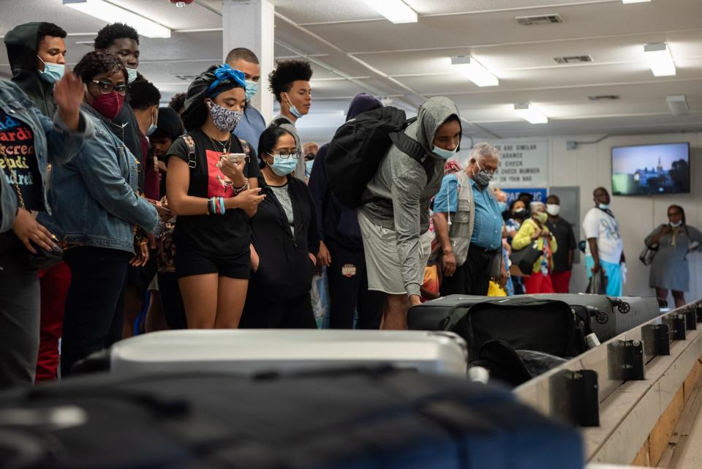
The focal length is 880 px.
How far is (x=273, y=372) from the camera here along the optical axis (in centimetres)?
88

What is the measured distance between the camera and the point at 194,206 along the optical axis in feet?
11.9

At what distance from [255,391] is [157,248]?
3.33 m

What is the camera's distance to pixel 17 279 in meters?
2.50

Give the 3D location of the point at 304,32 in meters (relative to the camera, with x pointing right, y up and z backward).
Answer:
(-0.42, 1.84, -8.00)

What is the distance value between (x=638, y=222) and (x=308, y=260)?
1205 cm

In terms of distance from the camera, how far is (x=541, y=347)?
2969 mm

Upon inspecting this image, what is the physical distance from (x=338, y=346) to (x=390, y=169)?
286 centimetres

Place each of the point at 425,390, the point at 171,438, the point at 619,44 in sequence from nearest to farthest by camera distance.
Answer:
the point at 171,438 → the point at 425,390 → the point at 619,44

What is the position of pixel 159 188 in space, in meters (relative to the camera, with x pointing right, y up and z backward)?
(-0.97, 0.23, -4.47)

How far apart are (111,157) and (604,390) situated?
6.34 feet

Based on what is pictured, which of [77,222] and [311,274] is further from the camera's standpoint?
[311,274]

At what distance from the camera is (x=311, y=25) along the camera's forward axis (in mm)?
7750

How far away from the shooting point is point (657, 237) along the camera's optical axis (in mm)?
14305

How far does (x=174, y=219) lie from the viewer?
409 centimetres

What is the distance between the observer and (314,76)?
32.9 ft

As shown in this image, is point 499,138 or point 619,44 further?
point 499,138

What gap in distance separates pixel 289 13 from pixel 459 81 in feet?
11.2

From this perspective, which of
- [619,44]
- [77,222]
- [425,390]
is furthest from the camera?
[619,44]

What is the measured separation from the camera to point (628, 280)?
15164mm

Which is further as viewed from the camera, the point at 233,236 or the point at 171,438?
the point at 233,236

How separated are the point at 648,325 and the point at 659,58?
5.76 m

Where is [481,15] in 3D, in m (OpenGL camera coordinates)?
(1.10, 1.84, -7.37)
